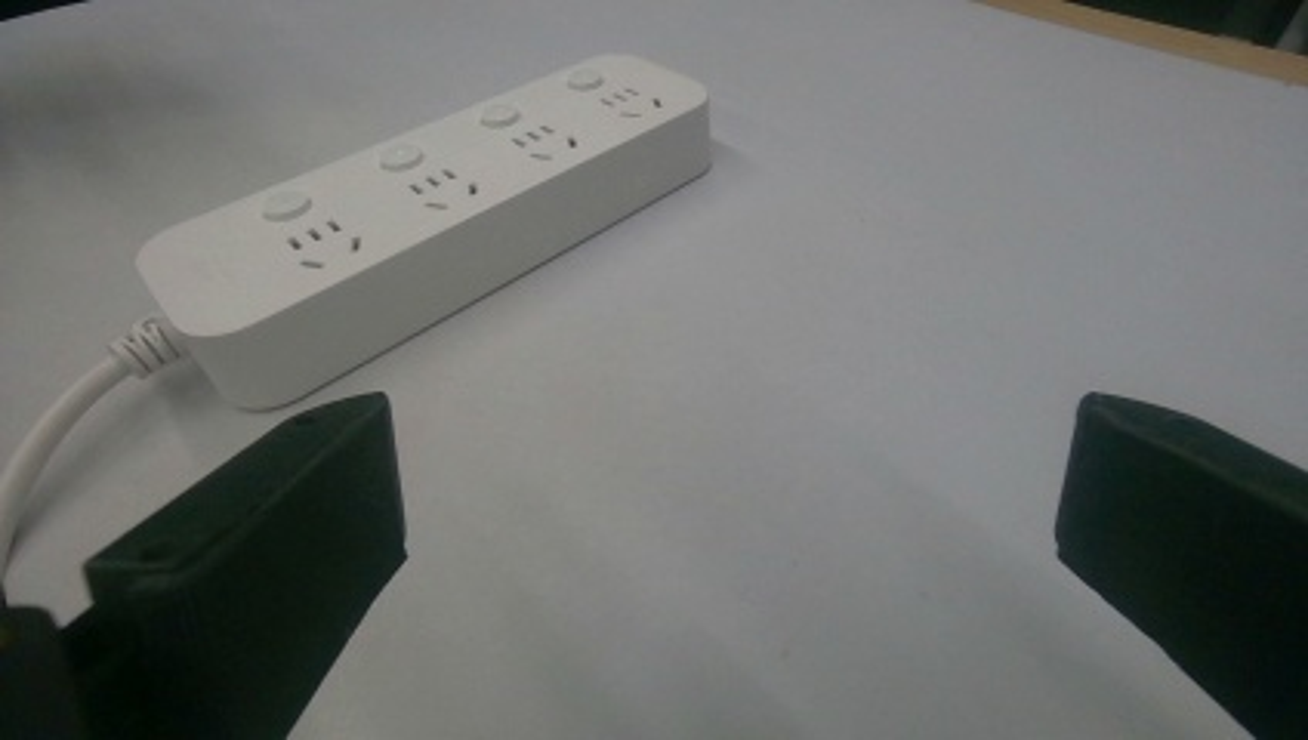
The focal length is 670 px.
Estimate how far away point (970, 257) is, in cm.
24.2
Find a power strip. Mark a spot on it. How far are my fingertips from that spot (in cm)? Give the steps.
Where the fingertips would meet: at (705, 408), depth ≈ 11.2 cm
Power strip: at (310, 272), depth ≈ 19.6 cm
Forward = object depth − fingertip depth = 19.6 − 11.2 = 8.4 cm
Right of the fingertips ≈ -10.9 cm
Down from the fingertips ≈ -3.5 cm
Total distance = √(forward² + right² + down²) = √(8.4² + (-10.9)² + (-3.5)²) = 14.2 cm
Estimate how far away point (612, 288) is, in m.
0.236
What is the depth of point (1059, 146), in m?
0.294
